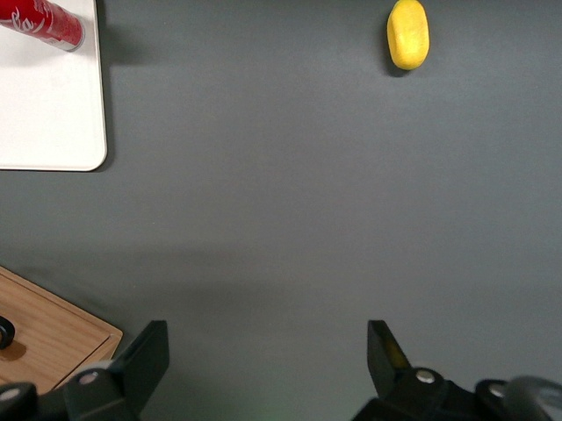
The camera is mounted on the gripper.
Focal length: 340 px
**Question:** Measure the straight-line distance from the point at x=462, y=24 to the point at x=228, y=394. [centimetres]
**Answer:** 68 centimetres.

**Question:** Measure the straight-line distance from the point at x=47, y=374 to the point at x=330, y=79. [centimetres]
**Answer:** 54 centimetres.

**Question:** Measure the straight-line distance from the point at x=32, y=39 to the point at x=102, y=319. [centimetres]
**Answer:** 44 centimetres.

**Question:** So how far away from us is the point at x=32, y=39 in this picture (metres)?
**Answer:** 0.48 metres.

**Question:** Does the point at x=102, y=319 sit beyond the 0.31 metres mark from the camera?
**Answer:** Yes.

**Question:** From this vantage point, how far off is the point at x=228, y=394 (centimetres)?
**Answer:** 58 centimetres.

